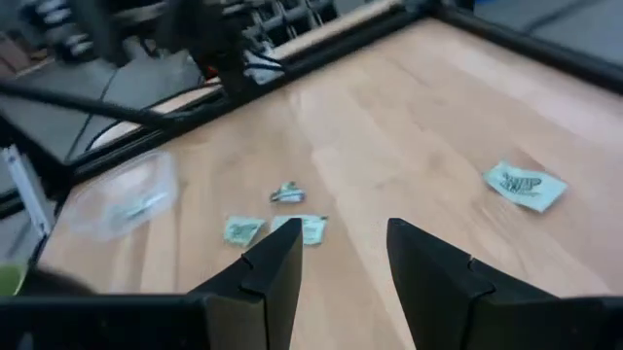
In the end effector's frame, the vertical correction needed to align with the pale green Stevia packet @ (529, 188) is 4.9 centimeters down.
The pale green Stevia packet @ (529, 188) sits 23.8 centimeters from the gripper's fingertips.
